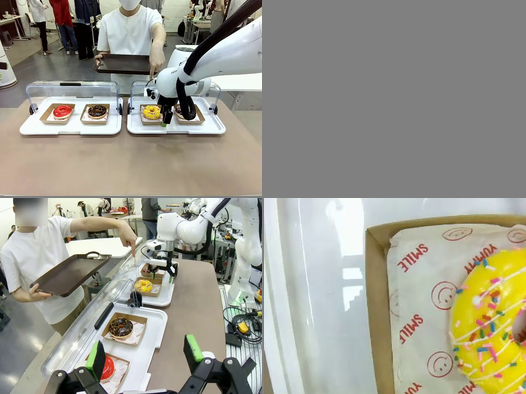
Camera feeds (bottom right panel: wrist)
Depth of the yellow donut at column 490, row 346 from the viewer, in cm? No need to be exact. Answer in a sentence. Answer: In camera coordinates, the yellow donut at column 490, row 346 has a depth of 15 cm.
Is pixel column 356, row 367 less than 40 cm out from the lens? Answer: yes
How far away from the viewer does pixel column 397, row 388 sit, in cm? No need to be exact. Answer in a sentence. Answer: Relative to the camera, pixel column 397, row 388 sits at a depth of 18 cm.
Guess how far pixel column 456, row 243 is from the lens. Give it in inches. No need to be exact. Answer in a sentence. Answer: Pixel column 456, row 243 appears at a camera distance of 7 in.
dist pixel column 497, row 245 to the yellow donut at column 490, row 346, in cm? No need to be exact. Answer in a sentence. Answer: A string stretched from pixel column 497, row 245 to the yellow donut at column 490, row 346 would measure 6 cm.
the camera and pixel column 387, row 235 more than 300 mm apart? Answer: no
